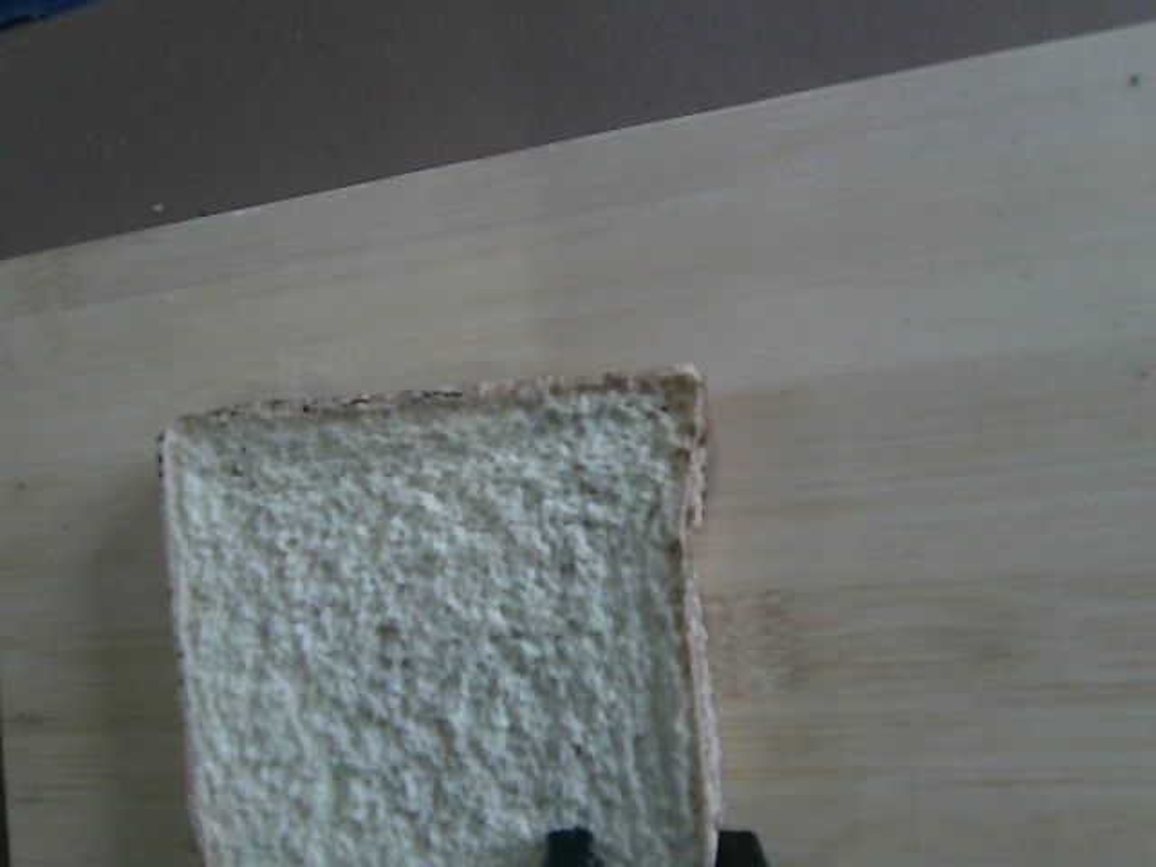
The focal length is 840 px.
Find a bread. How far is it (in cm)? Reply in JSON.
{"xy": [439, 615], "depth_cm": 15.5}
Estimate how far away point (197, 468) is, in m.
0.167
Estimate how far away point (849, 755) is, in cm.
14.9
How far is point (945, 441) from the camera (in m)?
0.149
